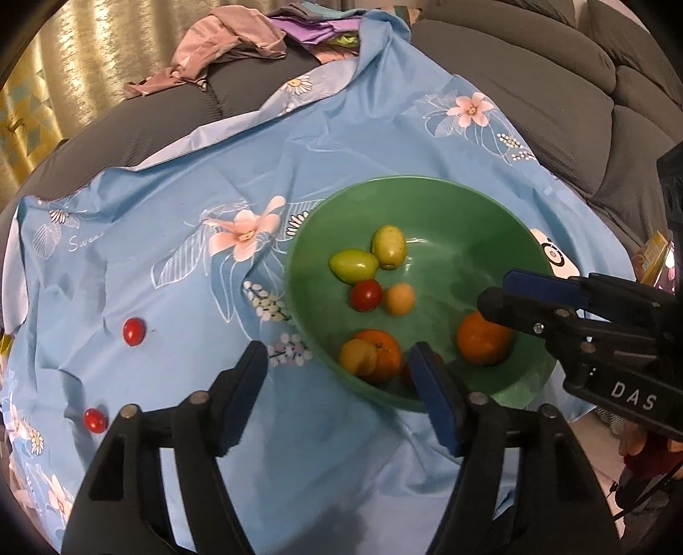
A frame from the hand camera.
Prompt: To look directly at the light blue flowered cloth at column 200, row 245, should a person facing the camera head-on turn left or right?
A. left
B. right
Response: B

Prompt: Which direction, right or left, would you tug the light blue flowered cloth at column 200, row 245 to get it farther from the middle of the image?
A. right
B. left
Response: B

